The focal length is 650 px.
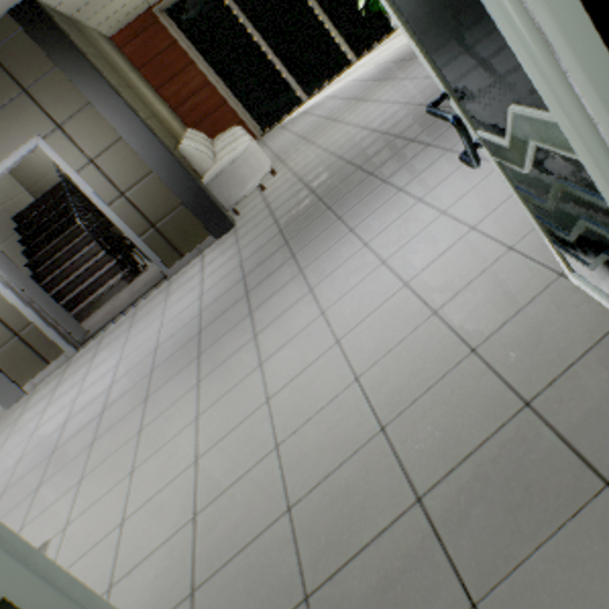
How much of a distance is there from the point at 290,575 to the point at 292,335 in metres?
1.91

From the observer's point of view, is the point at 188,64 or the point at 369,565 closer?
the point at 369,565

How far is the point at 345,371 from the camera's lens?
11.1 ft

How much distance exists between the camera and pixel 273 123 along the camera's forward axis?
555 inches

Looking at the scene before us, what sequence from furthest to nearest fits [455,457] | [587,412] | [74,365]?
[74,365], [455,457], [587,412]

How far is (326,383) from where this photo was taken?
3424 mm

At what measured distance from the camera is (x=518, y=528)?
1909mm

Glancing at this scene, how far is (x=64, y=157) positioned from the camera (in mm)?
7781

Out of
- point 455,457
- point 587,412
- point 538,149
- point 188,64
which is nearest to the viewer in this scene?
point 538,149

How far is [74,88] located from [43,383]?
3.46 m

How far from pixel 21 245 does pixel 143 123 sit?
497 centimetres

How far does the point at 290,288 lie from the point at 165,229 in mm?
3630

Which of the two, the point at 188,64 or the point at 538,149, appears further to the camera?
the point at 188,64

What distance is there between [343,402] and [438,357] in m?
0.55

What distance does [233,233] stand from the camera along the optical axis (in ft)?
26.3

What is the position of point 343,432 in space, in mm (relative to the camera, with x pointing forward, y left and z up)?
(2969, -194, -554)

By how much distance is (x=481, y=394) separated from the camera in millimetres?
2473

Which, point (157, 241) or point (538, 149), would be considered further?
point (157, 241)

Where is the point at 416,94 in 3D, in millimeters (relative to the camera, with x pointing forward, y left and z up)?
(7308, -1330, 2468)

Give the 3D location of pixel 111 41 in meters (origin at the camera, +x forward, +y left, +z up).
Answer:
(12.54, 3.55, 5.00)

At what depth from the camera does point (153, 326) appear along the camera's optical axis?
22.8 feet

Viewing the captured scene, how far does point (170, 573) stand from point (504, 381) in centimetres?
172

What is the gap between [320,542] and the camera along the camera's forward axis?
252cm
